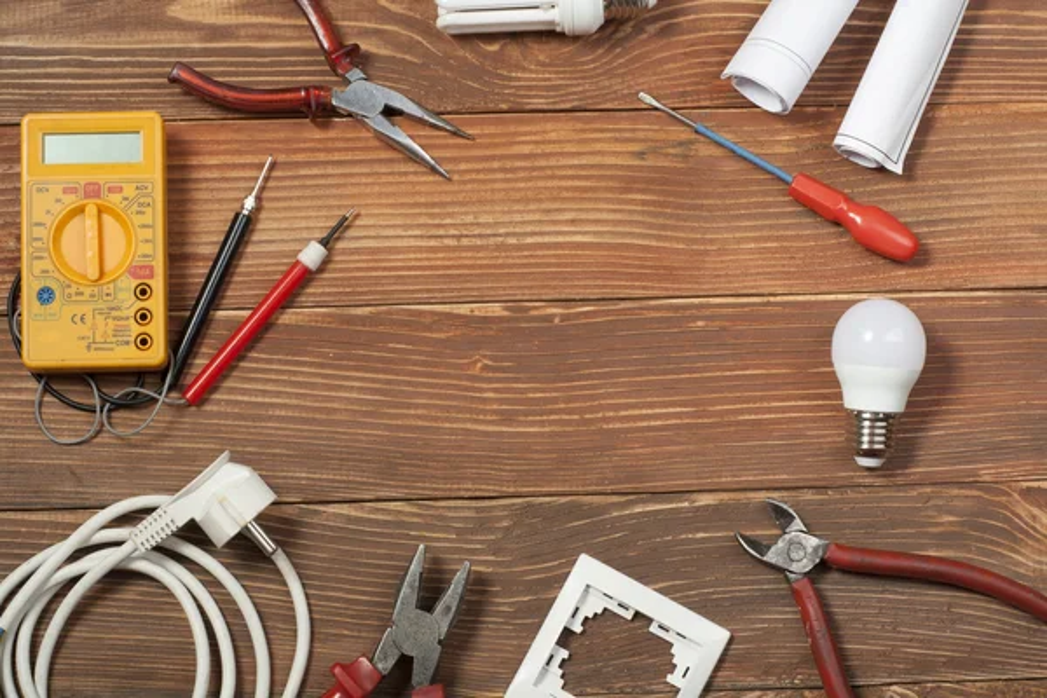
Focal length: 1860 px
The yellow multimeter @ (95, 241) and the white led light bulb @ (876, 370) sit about 39 cm from each other.
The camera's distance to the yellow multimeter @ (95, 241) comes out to 91 cm.
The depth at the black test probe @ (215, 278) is 93 cm.
